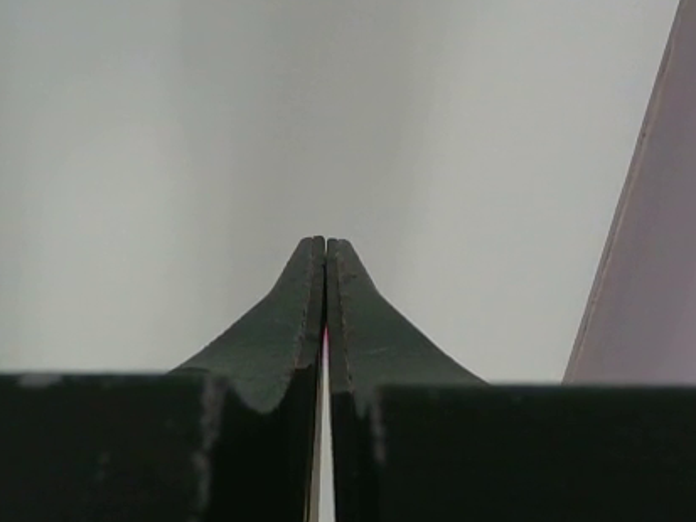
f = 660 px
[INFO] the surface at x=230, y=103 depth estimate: 0.249 metres
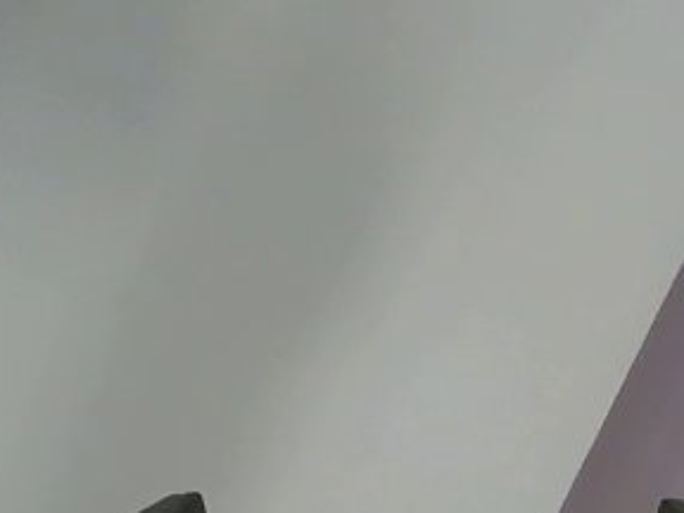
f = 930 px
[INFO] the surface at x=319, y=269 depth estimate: 0.334 metres
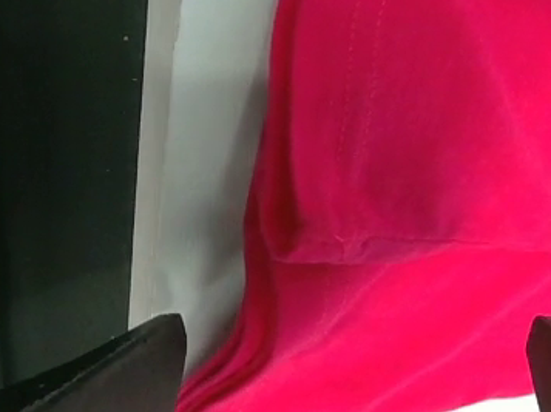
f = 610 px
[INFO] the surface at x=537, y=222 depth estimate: 0.192 metres
